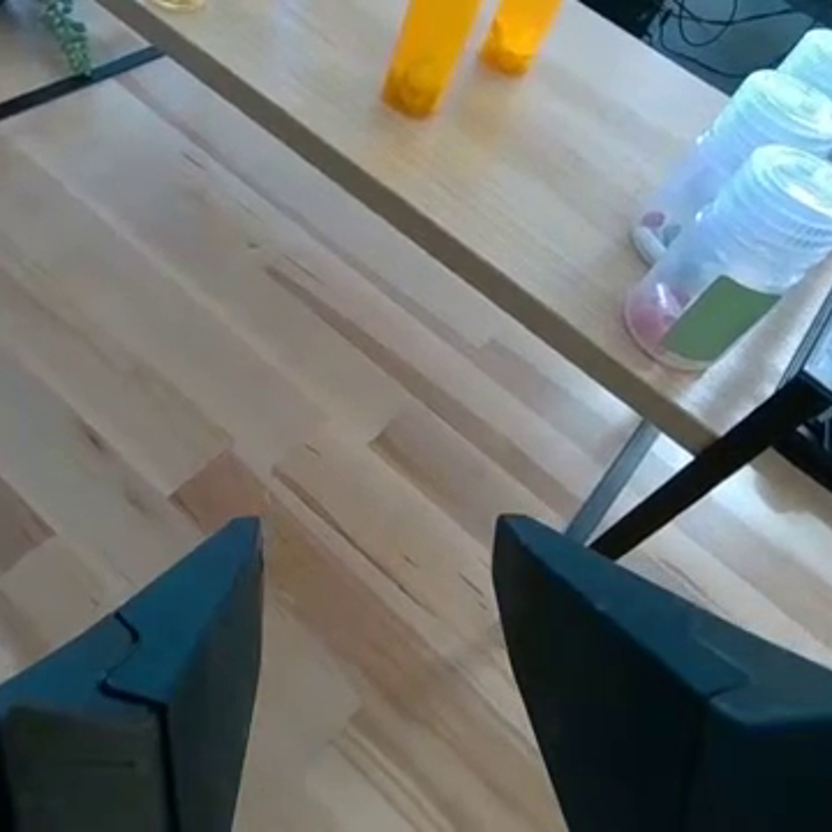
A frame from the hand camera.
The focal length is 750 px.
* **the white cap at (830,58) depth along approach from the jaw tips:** 17.5 cm
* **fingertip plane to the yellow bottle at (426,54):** 19.1 cm
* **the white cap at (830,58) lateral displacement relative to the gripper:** 15.7 cm to the right
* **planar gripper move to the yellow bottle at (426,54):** 2.6 cm to the right, 8.3 cm up
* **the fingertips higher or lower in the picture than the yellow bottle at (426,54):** lower
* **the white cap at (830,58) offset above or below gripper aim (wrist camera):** 8.0 cm up
